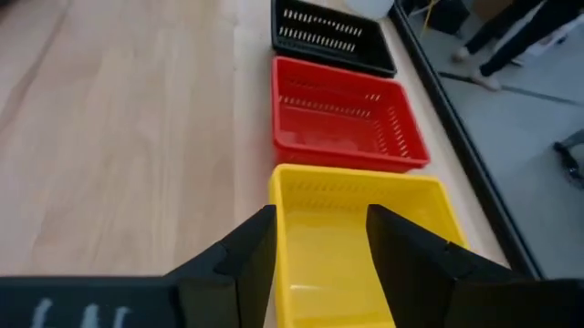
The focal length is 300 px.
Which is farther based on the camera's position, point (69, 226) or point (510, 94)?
point (510, 94)

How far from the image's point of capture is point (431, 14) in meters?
2.561

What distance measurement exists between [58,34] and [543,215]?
2244mm

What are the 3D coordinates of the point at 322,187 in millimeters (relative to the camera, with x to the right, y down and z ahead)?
(25, 17, 241)

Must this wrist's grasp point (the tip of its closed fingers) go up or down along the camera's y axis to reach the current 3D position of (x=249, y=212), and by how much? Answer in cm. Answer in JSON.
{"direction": "down", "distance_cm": 2.3}

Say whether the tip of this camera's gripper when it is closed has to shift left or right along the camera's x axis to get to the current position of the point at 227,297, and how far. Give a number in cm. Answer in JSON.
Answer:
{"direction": "left", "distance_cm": 2.2}

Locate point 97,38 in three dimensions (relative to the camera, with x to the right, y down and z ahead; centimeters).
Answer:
(-21.5, -14.1, 32.3)

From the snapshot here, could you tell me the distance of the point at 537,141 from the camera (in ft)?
6.975

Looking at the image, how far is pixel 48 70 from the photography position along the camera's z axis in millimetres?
284

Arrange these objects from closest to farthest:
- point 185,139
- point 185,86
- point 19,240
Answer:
point 19,240 < point 185,139 < point 185,86

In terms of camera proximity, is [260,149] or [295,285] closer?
[295,285]

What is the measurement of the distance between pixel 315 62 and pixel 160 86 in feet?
0.557

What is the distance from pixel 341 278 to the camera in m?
0.251

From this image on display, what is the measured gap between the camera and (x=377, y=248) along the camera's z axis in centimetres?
9.4

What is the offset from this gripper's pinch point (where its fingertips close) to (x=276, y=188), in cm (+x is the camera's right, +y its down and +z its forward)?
(-2.2, -0.3, 9.5)

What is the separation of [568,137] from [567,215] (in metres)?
0.757

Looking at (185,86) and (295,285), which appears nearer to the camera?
(295,285)

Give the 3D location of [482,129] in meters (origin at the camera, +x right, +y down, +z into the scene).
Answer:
(1.295, -0.249, 2.001)

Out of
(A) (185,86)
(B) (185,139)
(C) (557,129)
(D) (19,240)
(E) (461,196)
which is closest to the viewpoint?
(D) (19,240)

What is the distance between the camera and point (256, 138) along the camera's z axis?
0.312 m

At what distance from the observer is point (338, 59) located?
33.0 cm

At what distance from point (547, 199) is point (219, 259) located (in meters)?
2.350

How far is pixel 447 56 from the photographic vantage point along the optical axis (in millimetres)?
2437

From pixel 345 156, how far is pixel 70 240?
0.724 feet

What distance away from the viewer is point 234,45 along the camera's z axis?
0.385 m

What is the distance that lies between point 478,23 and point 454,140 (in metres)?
3.437

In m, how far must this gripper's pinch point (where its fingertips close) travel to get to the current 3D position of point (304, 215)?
0.161
